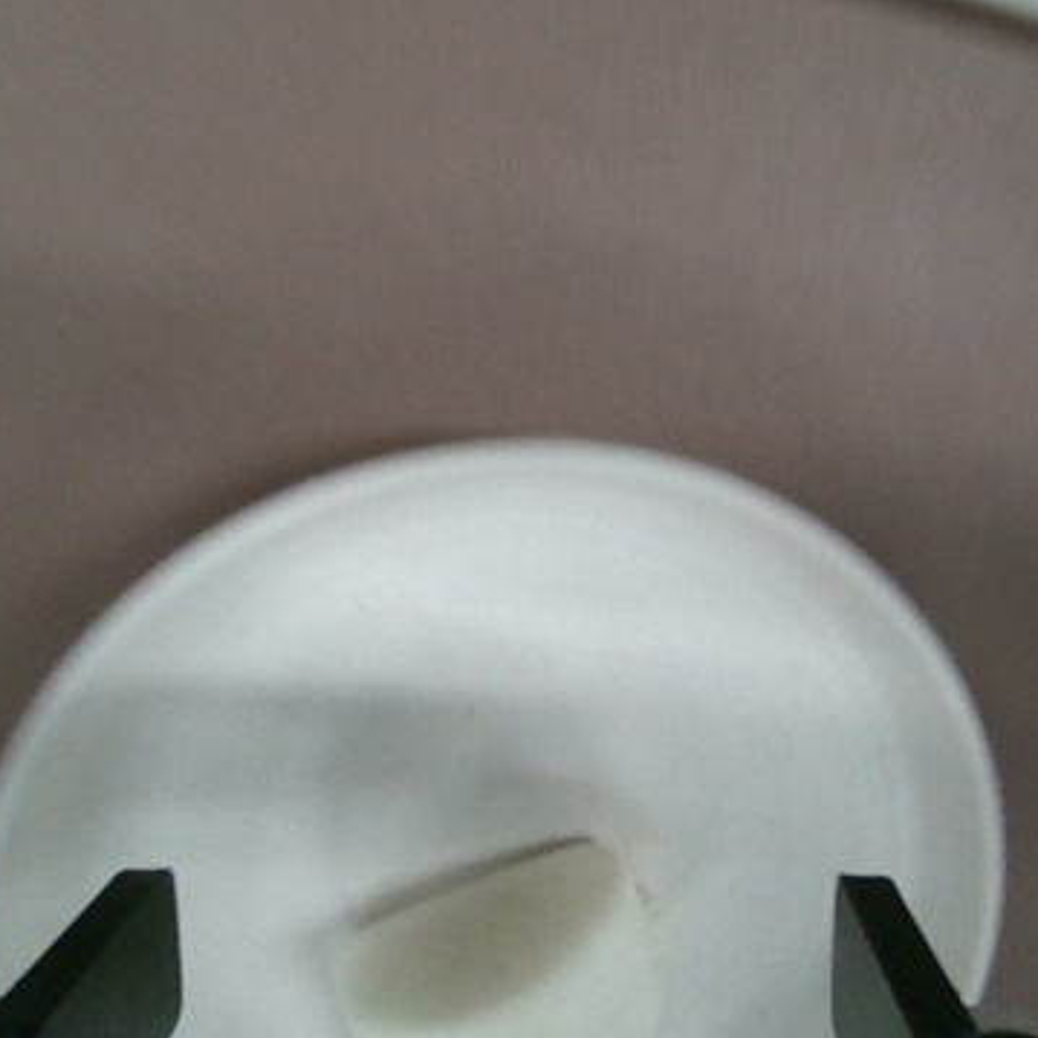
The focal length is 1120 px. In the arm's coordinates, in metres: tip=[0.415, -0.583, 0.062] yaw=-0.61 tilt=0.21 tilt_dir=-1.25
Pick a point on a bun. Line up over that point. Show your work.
Bun: pixel (501, 993)
Going straight down, the gripper lands at: (474, 781)
Gap right in the image: about 0.002 m
Gap up in the image: about -0.036 m
Image right, in the arm's axes = (cos(yaw), sin(yaw)) = (cos(-0.61), sin(-0.61)) = (0.820, -0.573)
Image up, in the arm's axes = (-sin(yaw), cos(yaw)) = (0.573, 0.820)
Move = gap right * image right + gap up * image up = 0.002 * (0.820, -0.573) + (-0.036) * (0.573, 0.820) = (-0.019, -0.031) m
Target = tip + move = (0.415, -0.583) + (-0.019, -0.031) = (0.396, -0.614) m
Distance to move = sqrt((-0.019)^2 + (-0.031)^2) = 0.036 m
Lined up before the move (within 0.02 m)? 0.036 >= 0.02, so no
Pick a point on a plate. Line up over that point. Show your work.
Plate: pixel (224, 652)
Going straight down, the gripper lands at: (474, 781)
Gap right in the image: about -0.043 m
Gap up in the image: about 0.031 m
Image right, in the arm's axes = (cos(yaw), sin(yaw)) = (cos(-0.61), sin(-0.61)) = (0.820, -0.573)
Image up, in the arm's axes = (-sin(yaw), cos(yaw)) = (0.573, 0.820)
Move = gap right * image right + gap up * image up = -0.043 * (0.820, -0.573) + 0.031 * (0.573, 0.820) = (-0.017, 0.050) m
Target = tip + move = (0.415, -0.583) + (-0.017, 0.050) = (0.398, -0.533) m
Distance to move = sqrt((-0.017)^2 + 0.050^2) = 0.053 m
Lined up before the move (within 0.02 m)? 0.053 >= 0.02, so no
